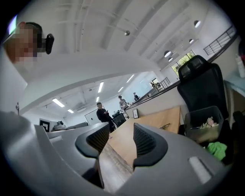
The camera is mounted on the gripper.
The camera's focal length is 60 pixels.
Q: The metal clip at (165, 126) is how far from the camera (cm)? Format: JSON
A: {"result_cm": 45}
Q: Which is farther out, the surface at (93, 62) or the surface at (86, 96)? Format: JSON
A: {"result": "surface at (86, 96)"}
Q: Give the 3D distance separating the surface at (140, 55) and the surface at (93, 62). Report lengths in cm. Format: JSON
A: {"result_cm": 384}
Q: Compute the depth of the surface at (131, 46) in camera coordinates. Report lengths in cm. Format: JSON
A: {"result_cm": 277}
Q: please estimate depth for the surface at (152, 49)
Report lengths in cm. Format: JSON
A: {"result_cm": 355}
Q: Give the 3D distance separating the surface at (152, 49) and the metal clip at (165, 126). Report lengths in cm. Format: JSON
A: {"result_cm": 547}
